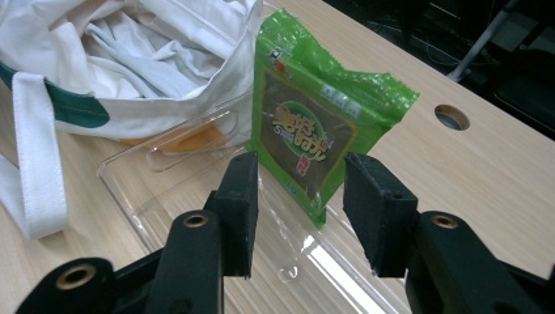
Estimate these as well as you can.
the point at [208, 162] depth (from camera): 295 millimeters
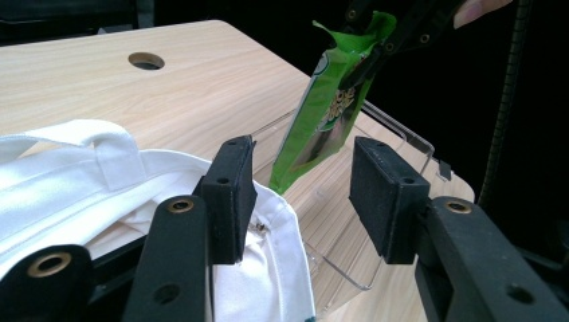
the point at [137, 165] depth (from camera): 188 millimeters
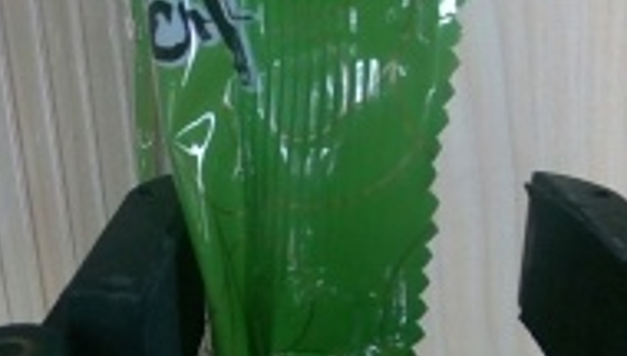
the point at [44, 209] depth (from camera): 204 millimeters
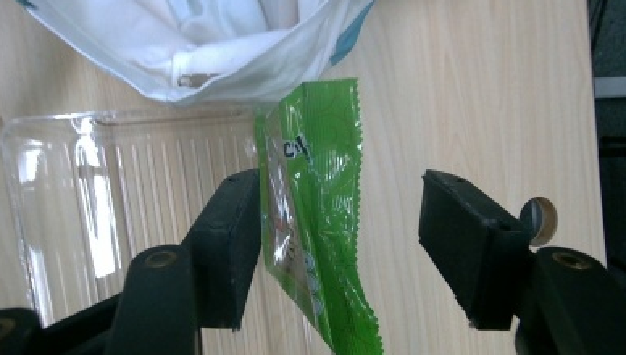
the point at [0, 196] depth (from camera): 232 millimeters
